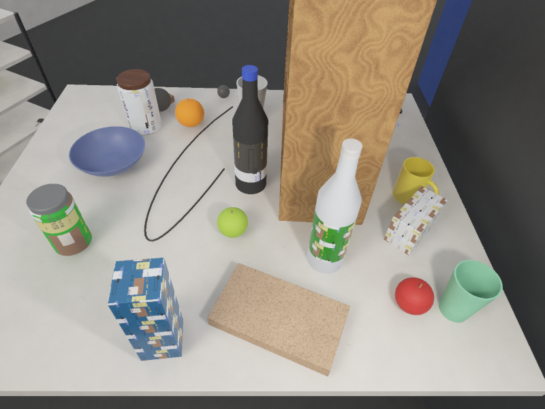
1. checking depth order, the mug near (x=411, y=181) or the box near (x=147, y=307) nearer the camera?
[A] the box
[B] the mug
[A]
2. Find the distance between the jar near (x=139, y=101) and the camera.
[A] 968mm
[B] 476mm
[A]
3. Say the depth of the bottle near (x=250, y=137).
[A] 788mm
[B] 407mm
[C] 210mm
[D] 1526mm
[A]
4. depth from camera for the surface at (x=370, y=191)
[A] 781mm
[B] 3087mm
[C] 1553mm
[A]
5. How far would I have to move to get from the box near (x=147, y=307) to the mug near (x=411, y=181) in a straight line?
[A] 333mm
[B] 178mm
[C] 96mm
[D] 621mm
[D]
